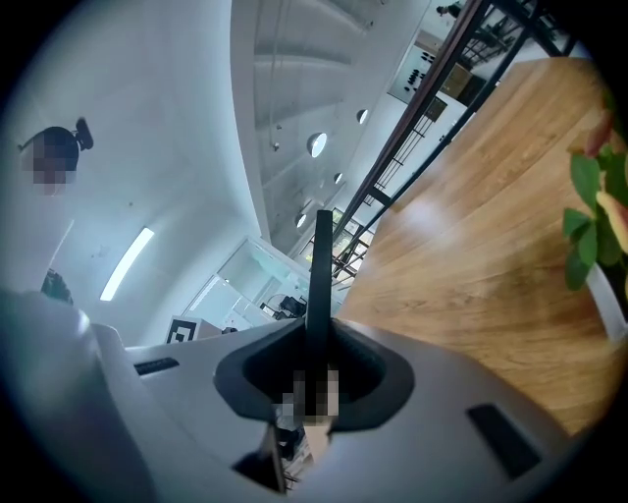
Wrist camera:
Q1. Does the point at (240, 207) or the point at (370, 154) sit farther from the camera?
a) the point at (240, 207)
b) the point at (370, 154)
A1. b)

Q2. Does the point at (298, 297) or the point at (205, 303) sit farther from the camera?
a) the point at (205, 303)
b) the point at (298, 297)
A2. b)

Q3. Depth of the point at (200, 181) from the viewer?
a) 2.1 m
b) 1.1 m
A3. a)

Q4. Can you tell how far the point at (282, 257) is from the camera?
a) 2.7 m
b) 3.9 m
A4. a)

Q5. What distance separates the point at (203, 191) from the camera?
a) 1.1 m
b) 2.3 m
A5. b)

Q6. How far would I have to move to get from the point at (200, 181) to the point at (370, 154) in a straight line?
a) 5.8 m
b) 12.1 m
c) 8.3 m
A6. a)

